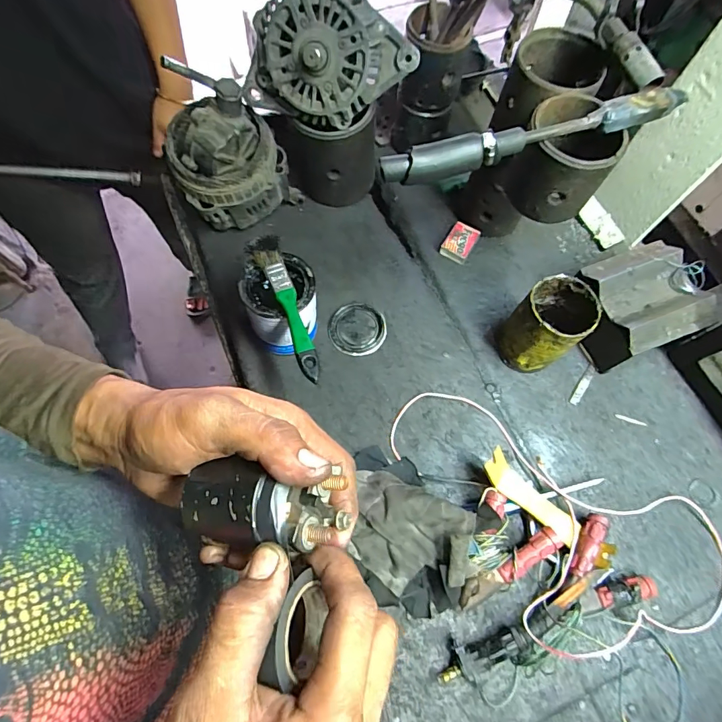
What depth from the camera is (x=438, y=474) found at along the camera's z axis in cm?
50.6

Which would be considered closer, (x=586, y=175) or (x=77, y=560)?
(x=77, y=560)

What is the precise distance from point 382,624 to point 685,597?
0.441m

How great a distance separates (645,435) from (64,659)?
0.590 meters

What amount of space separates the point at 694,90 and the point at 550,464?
1.748 ft

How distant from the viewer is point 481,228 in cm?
60.5

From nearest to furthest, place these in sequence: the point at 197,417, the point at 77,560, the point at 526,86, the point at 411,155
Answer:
1. the point at 197,417
2. the point at 77,560
3. the point at 411,155
4. the point at 526,86

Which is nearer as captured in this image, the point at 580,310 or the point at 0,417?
the point at 0,417

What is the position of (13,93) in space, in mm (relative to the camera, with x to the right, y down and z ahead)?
(-558, -430, 709)

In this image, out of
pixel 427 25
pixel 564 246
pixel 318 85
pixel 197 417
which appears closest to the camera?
pixel 197 417

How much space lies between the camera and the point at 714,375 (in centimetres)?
51.2

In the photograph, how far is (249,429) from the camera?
20.7 centimetres

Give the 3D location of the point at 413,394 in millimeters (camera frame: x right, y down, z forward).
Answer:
(66, 42, 540)

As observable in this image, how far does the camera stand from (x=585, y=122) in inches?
14.68

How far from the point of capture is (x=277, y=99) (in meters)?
0.508

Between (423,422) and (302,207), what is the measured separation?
36.7 cm

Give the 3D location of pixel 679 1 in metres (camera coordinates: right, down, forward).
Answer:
(1.049, -1.184, 1.402)

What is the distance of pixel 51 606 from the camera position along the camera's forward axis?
0.217 meters

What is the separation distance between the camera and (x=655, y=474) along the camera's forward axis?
19.98 inches

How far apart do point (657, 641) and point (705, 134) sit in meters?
0.641

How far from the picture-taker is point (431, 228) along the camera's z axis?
628mm

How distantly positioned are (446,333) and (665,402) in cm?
29.1

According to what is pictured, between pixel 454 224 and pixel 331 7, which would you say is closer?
pixel 331 7
